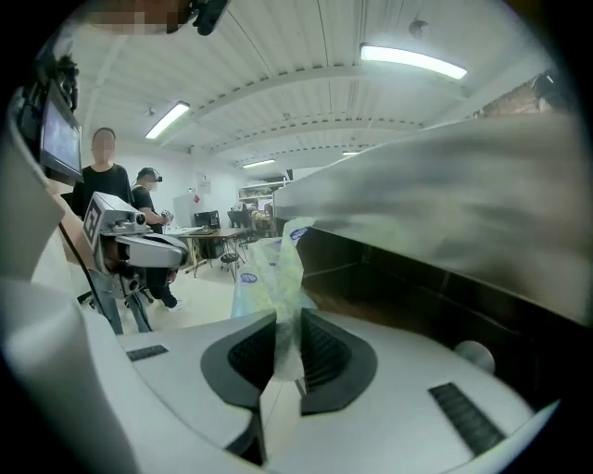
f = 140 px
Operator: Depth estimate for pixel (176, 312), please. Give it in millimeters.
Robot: 1170
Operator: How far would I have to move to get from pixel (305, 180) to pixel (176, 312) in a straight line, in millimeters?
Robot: 1916
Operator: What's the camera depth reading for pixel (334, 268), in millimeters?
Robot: 531
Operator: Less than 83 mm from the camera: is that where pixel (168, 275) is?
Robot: No
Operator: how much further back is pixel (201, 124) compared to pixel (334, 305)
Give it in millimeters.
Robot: 1718
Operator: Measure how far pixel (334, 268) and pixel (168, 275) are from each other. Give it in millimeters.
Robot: 511
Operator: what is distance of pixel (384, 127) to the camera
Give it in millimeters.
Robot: 1916
